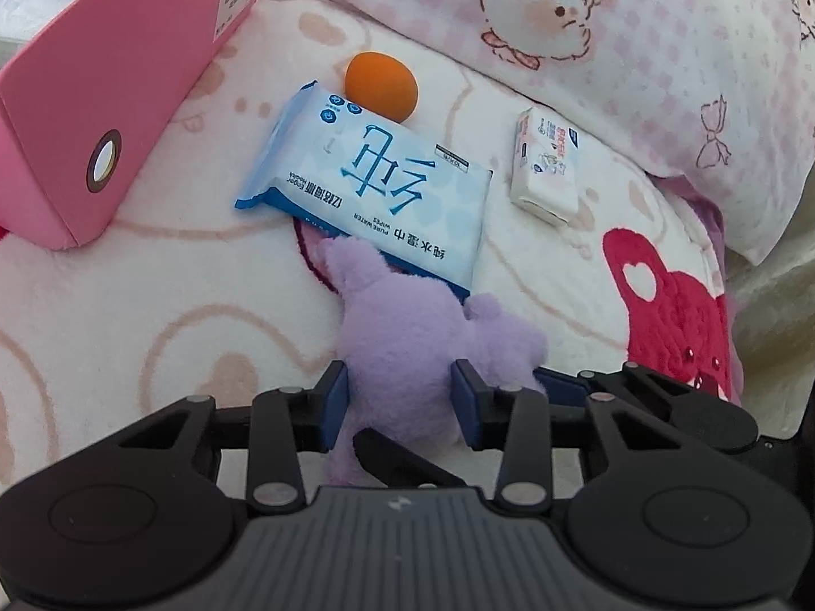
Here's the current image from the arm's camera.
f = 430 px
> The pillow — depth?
~10 inches
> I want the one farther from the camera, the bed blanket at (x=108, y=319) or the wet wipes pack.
The wet wipes pack
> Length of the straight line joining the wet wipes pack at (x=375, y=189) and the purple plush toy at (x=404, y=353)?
~3 inches
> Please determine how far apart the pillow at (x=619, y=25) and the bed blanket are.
~15 inches
